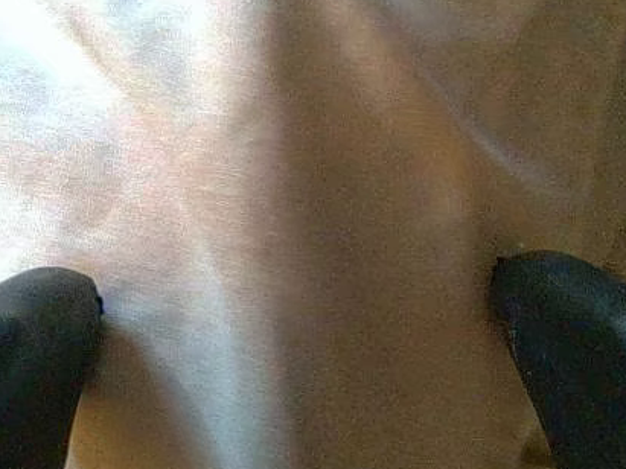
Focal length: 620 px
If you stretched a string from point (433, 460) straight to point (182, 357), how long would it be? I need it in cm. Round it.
4 centimetres.
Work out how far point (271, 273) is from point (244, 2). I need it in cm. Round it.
4 centimetres.
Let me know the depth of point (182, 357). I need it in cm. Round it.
9 centimetres.
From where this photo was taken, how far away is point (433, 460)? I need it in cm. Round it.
10 centimetres.
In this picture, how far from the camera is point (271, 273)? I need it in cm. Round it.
9 centimetres.
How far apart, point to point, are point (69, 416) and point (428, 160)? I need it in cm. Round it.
7 centimetres.
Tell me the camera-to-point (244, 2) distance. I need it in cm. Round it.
10 centimetres.
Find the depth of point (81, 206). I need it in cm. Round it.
10 centimetres.
